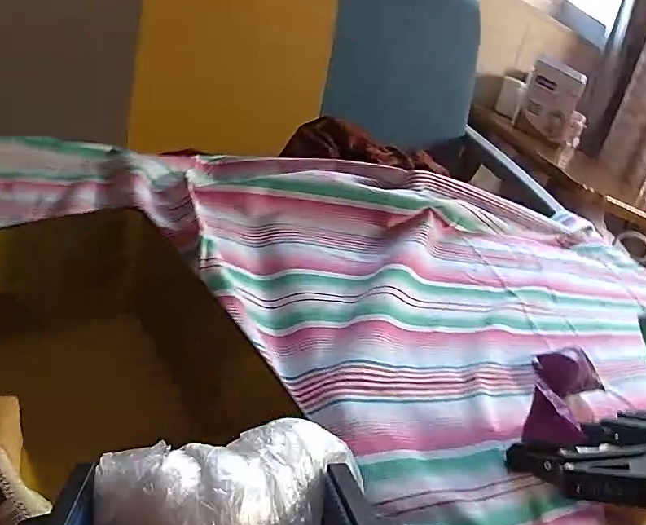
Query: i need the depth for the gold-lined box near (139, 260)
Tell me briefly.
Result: The gold-lined box near (139, 260) sits about 12.9 in away.
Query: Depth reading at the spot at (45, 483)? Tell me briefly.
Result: I'd say 7.8 in.
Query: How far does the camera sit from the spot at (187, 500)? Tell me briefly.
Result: It's about 3.7 in away.
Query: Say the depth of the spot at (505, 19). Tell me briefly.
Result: Close to 54.2 in.
